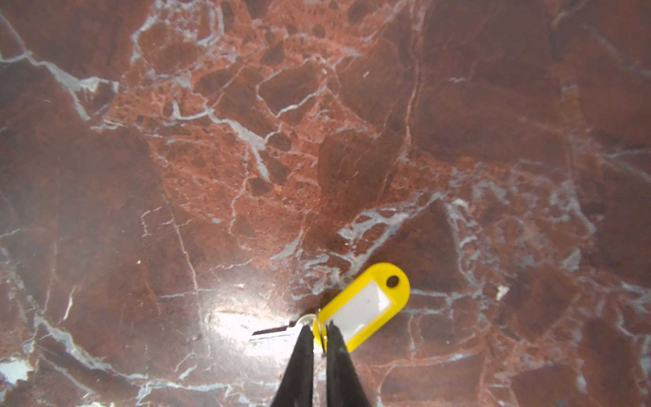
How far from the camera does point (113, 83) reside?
0.337 ft

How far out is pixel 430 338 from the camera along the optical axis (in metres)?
0.103

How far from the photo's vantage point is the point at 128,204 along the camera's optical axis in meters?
0.109

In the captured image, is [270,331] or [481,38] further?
[270,331]

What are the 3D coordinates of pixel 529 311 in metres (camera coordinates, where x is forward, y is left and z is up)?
(0.098, -0.091, -0.043)

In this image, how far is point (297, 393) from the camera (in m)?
0.061

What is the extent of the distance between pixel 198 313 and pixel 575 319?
0.553ft

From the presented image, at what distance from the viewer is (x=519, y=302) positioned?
0.322 ft

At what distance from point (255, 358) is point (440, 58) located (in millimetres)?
149

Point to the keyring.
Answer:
[367, 306]

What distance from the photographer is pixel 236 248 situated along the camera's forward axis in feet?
0.350

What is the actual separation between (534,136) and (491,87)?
25 millimetres

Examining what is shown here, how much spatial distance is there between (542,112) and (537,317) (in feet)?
0.262

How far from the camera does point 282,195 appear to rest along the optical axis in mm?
102

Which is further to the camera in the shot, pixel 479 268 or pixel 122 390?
pixel 122 390

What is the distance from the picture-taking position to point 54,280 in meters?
0.118

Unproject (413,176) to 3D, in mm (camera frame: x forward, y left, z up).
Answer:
(96, -40, 11)
